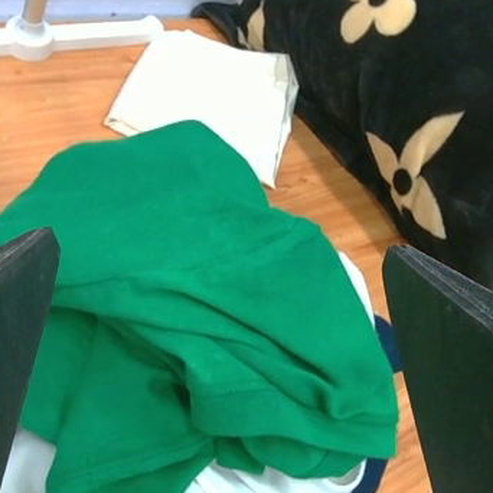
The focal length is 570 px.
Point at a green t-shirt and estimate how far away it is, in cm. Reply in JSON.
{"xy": [208, 336], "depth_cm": 23.6}
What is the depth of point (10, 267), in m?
0.118
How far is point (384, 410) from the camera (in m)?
0.289
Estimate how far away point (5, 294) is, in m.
0.115
